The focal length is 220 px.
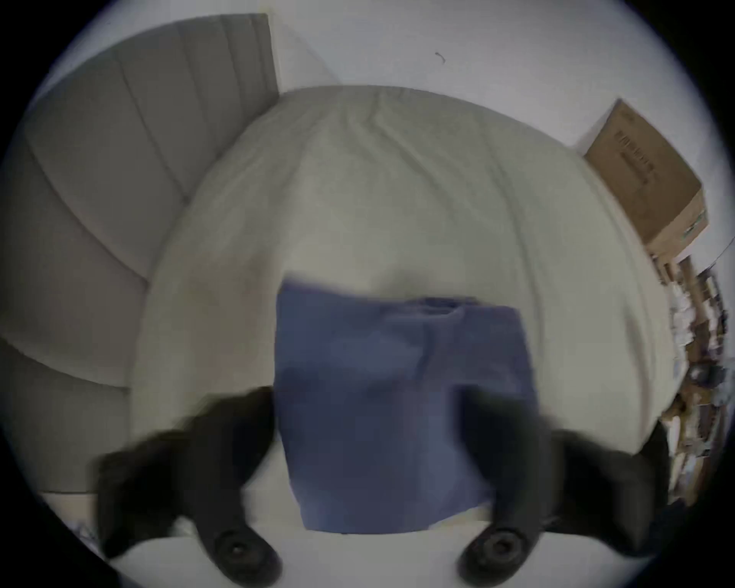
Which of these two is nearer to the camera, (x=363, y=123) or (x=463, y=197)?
(x=463, y=197)

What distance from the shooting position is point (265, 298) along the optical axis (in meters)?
0.214

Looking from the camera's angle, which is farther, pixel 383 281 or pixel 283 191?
pixel 283 191

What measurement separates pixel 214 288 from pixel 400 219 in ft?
0.788

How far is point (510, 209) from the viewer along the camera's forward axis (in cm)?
27.6

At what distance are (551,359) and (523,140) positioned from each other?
63.1cm

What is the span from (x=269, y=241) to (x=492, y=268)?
0.268m

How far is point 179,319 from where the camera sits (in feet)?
0.664

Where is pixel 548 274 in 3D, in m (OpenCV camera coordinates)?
(0.247, -0.028, 0.231)

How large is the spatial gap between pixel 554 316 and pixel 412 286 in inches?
7.52

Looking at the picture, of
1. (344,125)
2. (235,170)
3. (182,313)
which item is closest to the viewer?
(182,313)

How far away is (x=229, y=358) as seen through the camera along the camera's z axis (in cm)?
18.9

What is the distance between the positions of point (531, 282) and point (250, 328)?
33.0 cm

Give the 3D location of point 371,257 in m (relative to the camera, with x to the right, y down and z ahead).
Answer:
(0.003, -0.041, 0.233)

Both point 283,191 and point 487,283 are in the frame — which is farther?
point 283,191

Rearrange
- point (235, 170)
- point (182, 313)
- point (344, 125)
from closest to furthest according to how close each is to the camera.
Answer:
1. point (182, 313)
2. point (235, 170)
3. point (344, 125)

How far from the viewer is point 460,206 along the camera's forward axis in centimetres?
27.0

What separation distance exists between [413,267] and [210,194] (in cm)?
35.7

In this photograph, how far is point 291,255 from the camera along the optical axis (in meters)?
0.234

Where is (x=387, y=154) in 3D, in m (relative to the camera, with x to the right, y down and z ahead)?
(0.033, -0.238, 0.318)

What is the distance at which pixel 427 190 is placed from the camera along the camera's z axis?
0.281 meters

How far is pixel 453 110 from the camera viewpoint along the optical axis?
45.4 centimetres

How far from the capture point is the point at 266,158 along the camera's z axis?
31.9 centimetres
